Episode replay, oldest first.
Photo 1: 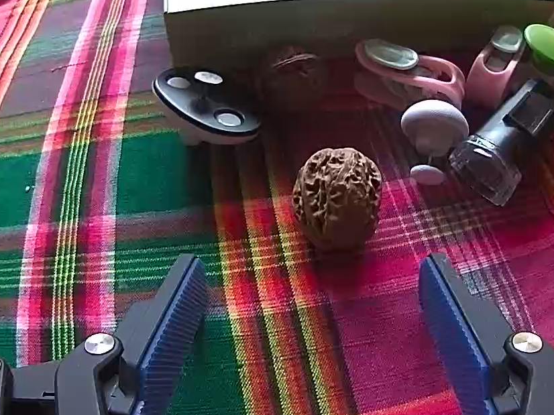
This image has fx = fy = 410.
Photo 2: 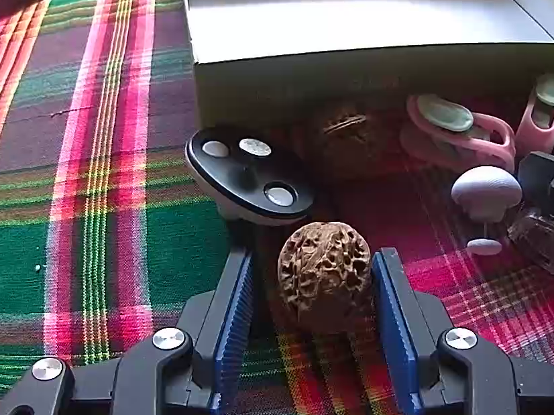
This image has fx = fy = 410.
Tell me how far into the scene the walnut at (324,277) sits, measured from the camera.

9.9 cm

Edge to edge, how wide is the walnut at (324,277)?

2.5 cm

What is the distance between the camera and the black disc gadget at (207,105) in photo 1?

14.2 cm

